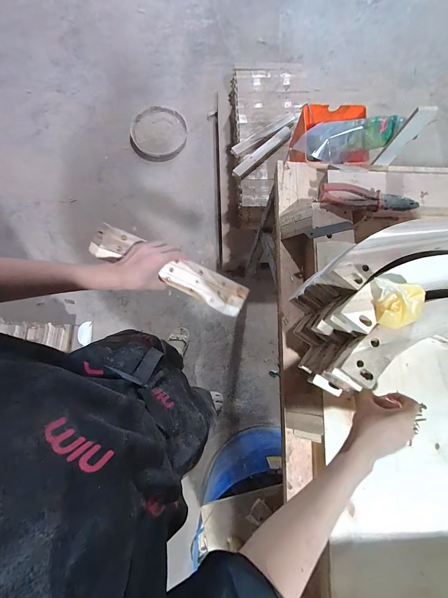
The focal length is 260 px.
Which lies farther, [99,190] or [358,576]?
[99,190]

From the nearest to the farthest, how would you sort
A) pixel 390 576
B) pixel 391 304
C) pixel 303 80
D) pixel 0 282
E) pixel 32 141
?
1. pixel 391 304
2. pixel 0 282
3. pixel 390 576
4. pixel 303 80
5. pixel 32 141

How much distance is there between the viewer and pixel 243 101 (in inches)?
47.46

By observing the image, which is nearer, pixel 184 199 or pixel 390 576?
pixel 390 576

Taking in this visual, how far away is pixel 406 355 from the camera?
471mm

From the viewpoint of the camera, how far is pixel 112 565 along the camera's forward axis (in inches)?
6.70

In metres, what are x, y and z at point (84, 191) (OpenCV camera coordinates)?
(-0.772, -0.592, 1.447)

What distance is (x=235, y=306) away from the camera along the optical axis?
0.490 m

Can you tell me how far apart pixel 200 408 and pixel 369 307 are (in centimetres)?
38.5

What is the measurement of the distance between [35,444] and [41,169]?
171.6 centimetres

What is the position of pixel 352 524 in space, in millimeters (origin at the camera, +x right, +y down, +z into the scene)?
(203, 356, 414)

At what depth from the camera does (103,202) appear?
4.719 feet

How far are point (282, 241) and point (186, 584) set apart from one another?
20.21 inches

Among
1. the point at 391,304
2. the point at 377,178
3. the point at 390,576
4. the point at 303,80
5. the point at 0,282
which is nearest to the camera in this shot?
the point at 391,304

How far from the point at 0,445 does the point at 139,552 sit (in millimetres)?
162

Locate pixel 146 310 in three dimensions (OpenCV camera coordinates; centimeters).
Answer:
(-39.2, 5.7, 132.4)

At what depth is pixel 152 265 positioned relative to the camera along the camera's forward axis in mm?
451

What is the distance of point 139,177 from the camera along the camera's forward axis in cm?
148.3

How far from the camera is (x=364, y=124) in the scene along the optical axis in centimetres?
55.2

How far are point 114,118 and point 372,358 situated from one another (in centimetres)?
187.6

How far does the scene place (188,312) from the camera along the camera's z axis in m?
1.321

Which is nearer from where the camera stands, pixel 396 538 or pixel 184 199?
pixel 396 538

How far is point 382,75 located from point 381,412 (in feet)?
7.338
